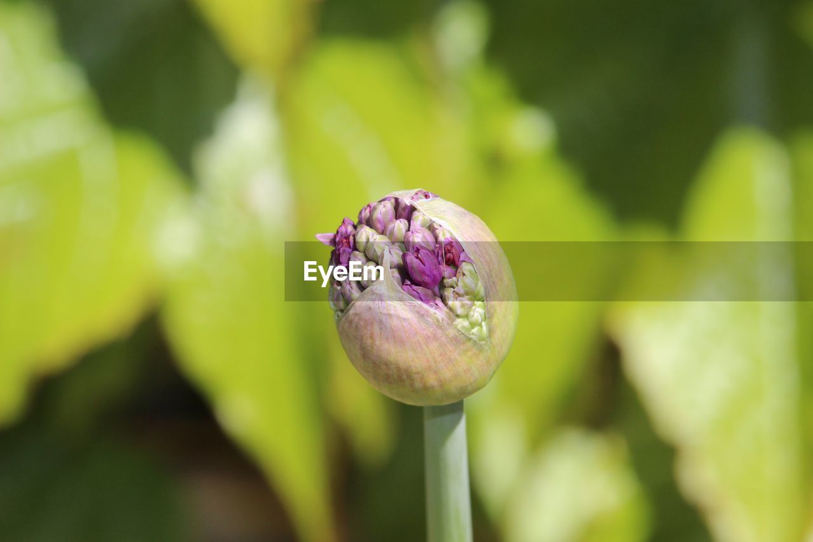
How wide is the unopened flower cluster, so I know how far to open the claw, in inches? 1.1 inches.
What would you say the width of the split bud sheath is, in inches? 1.6 inches.
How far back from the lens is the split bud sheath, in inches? 7.6 inches.
